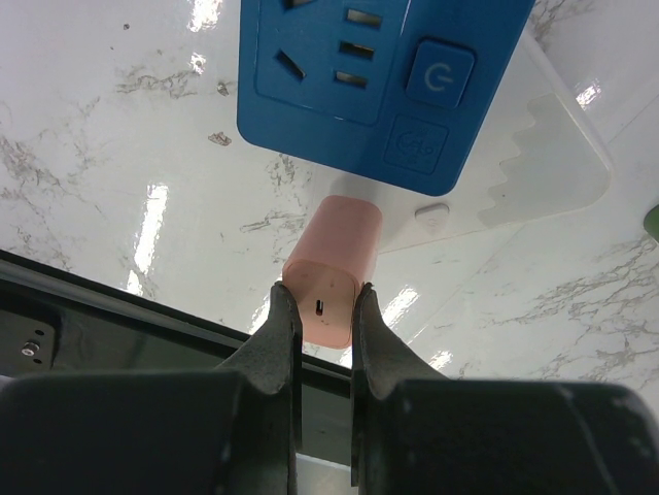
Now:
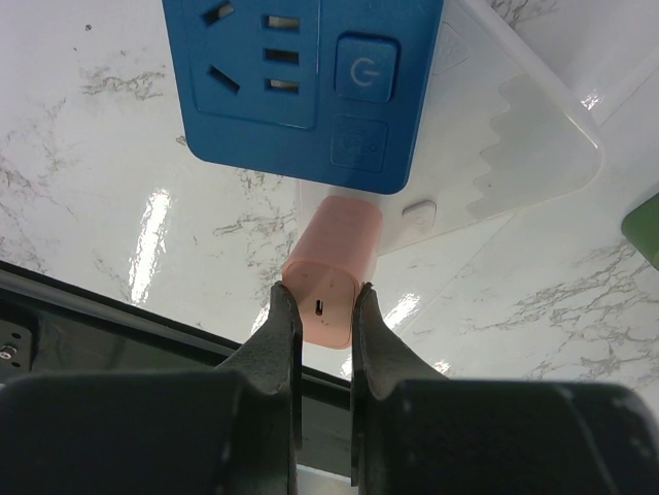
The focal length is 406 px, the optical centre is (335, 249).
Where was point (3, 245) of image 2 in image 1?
[29, 243]
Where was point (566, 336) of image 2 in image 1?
[584, 329]
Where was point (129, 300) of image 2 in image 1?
[152, 297]
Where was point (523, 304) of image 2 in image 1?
[543, 298]
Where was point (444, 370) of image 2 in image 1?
[462, 364]
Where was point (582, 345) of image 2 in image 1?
[598, 338]
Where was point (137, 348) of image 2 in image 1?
[158, 344]
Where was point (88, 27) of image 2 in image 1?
[126, 26]
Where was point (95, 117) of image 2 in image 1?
[128, 115]
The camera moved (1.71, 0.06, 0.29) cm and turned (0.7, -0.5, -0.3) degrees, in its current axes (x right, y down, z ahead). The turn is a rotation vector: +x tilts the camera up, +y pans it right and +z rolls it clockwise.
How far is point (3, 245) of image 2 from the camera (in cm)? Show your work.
Match in image 1: (29, 243)
Lens distortion: small
Corrected for the turn = (29, 243) rotated by (-0.7, 0.5, 0.3) degrees = (35, 246)
Disparity in x = 35 - 3 = 32 px
Pixels from centre = 35 - 335 = -300 px
Depth = (focal length * move right - pixels from centre * move ahead) / disparity = (406 * 1.71 - (-300) * 0.29) / 32 = (694.26 - (-87)) / 32 = 781.26 / 32 = 24.4 cm
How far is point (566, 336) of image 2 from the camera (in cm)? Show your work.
Match in image 1: (584, 329)
Lens distortion: small
Corrected for the turn = (584, 329) rotated by (-0.7, 0.5, 0.3) degrees = (589, 336)
Disparity in x = 589 - 566 = 23 px
Pixels from centre = 589 - 335 = 254 px
Depth = (focal length * move right - pixels from centre * move ahead) / disparity = (406 * 1.71 - 254 * 0.29) / 23 = (694.26 - 73.66) / 23 = 620.6 / 23 = 27.0 cm
